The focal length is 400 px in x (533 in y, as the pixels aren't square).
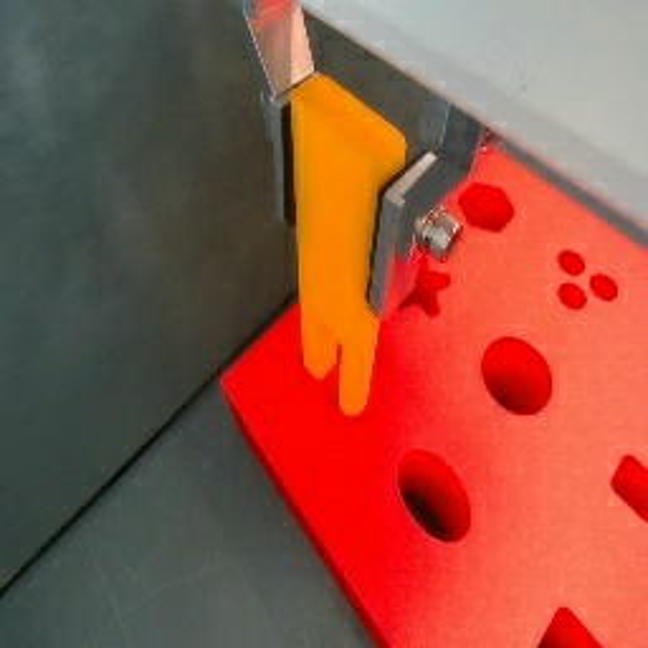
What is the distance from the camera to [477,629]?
0.535 feet

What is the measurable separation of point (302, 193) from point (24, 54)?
0.621ft

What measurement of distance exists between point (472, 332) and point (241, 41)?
211mm

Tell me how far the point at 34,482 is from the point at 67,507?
0.022 metres

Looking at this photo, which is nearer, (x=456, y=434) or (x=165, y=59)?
(x=456, y=434)

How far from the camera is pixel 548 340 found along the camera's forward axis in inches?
8.65

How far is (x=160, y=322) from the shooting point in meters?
0.259

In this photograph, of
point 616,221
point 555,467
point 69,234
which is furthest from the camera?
point 616,221

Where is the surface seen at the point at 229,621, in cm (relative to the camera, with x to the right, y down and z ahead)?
(-4.8, 12.1, 21.5)

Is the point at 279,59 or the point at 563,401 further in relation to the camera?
the point at 563,401

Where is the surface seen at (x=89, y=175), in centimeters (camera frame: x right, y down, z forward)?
(-13.6, -6.8, 23.5)

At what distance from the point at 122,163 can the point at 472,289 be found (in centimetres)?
22.1

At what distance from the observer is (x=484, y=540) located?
178 millimetres

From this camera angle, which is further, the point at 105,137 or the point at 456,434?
the point at 105,137

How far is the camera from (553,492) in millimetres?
184

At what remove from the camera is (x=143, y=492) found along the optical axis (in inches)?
9.81

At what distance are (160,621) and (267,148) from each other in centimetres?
23.5

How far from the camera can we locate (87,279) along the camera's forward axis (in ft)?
0.779

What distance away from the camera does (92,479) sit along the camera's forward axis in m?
0.245

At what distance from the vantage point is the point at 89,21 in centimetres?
23.0

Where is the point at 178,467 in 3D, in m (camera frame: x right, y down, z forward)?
(-0.089, 0.068, 0.255)

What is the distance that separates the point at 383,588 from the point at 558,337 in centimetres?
14.2

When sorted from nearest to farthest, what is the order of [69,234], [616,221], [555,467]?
[555,467], [69,234], [616,221]
